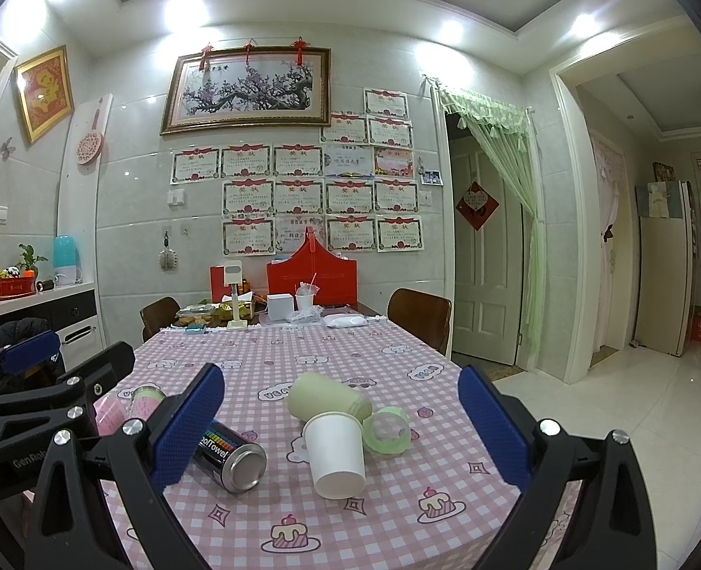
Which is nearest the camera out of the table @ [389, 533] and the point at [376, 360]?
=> The table @ [389, 533].
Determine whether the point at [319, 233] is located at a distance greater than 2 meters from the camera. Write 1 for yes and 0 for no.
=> 0
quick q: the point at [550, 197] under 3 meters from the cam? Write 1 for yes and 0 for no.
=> 1
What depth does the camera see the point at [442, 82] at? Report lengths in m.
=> Approx. 1.59 meters.
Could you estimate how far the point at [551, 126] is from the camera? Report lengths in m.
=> Approx. 1.62 meters.
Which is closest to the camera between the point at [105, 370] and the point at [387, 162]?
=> The point at [105, 370].
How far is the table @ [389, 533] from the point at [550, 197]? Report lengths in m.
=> Approx. 2.36 meters.
